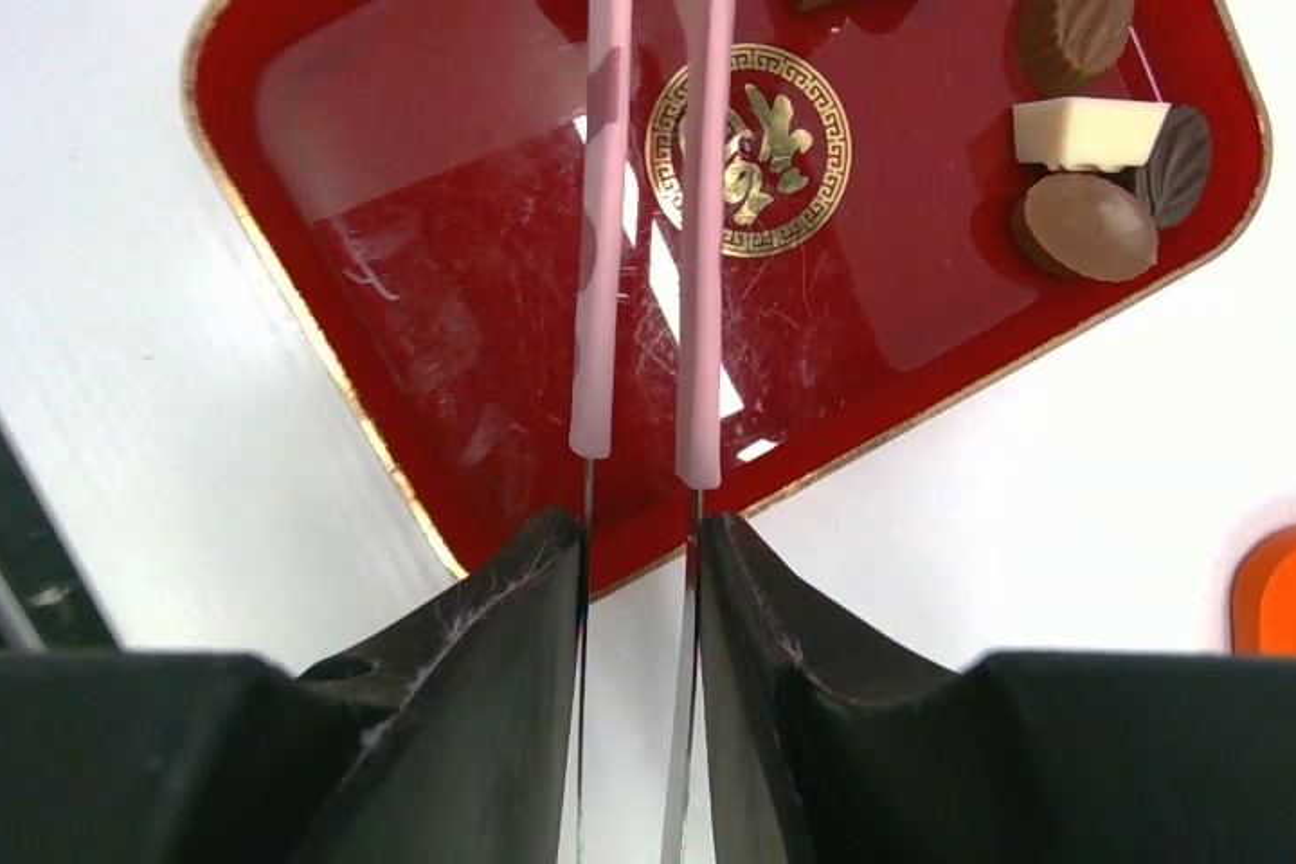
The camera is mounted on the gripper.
**Question:** To centre the red tray at [386, 112] in view, should the wrist camera pan right or left?
**Answer:** left

**Question:** Between saying the red tray at [386, 112] is on the photo's right and saying it is on the photo's left, which is accurate, the first or the second?
**Answer:** the second

